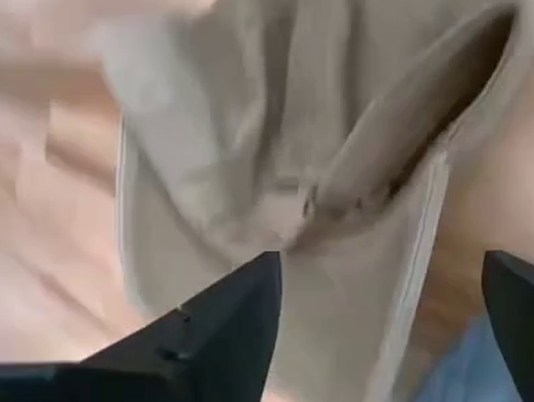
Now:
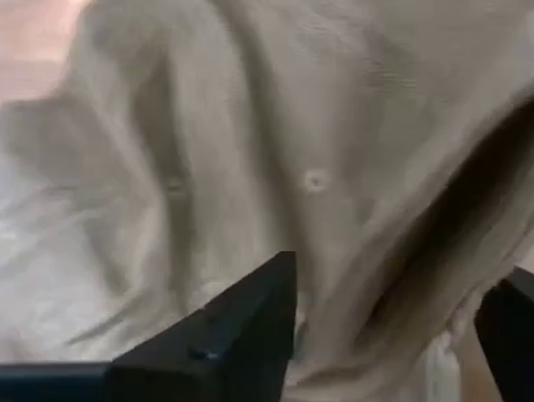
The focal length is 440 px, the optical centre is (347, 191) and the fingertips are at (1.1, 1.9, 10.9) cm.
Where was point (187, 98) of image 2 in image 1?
[301, 32]
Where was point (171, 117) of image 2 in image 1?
[287, 46]
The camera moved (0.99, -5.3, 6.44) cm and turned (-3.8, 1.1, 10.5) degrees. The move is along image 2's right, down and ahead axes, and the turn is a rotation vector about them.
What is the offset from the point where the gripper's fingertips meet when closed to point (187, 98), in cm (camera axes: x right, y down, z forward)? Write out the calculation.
Match in image 1: (301, 32)
Lens distortion: small
With the camera's turn undone = (301, 32) rotated by (3.8, -1.1, -10.5) degrees = (259, 10)
Parallax in y = 10 − 98 = -88 px
Pixels from centre = 10 − 191 = -181 px
Depth = (focal length × move down − pixels from centre × move ahead) ÷ parallax = (440 × (-5.3) − (-181) × 6.44) ÷ (-88) = (-2332 − (-1165.64)) ÷ (-88) = -1166.36 ÷ (-88) = 13.3 cm
Right of the camera = (x − centre x) × depth ÷ focal length = (187 − 347) × 13.3 ÷ 440 = -4.8 cm
Down from the camera = (y − centre y) × depth ÷ focal length = (98 − 191) × 13.3 ÷ 440 = -2.8 cm
Offset = (right, down, depth) − fingertips = (-4.8, -2.8, 13.3) − (1.1, 1.9, 10.9) = (-5.9, -4.7, 2.4) cm
Between the fingers? no
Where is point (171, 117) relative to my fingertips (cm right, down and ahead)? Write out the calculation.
Match in image 1: (287, 46)
Lens distortion: small
With the camera's turn undone = (287, 46) rotated by (3.8, -1.1, -10.5) degrees = (248, 27)
Parallax in y = 27 − 117 = -90 px
Pixels from centre = 27 − 191 = -164 px
Depth = (focal length × move down − pixels from centre × move ahead) ÷ parallax = (440 × (-5.3) − (-164) × 6.44) ÷ (-90) = (-2332 − (-1056.16)) ÷ (-90) = -1275.84 ÷ (-90) = 14.2 cm
Right of the camera = (x − centre x) × depth ÷ focal length = (171 − 347) × 14.2 ÷ 440 = -5.7 cm
Down from the camera = (y − centre y) × depth ÷ focal length = (117 − 191) × 14.2 ÷ 440 = -2.4 cm
Offset = (right, down, depth) − fingertips = (-5.7, -2.4, 14.2) − (1.1, 1.9, 10.9) = (-6.8, -4.3, 3.3) cm
Between the fingers? no
